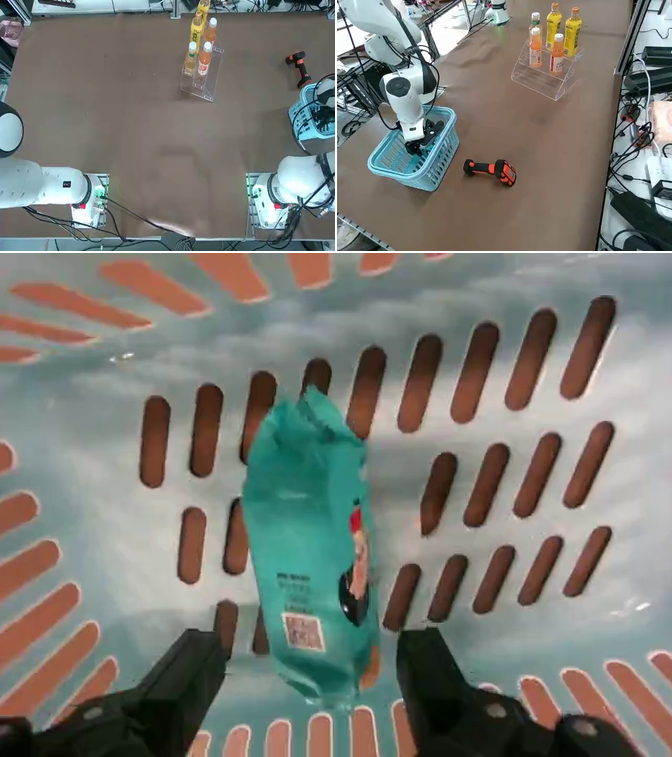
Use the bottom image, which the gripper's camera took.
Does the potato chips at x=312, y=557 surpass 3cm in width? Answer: Yep
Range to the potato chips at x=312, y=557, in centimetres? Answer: 13.4cm from the camera.
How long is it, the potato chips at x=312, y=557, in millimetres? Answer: I'd guess 113mm.
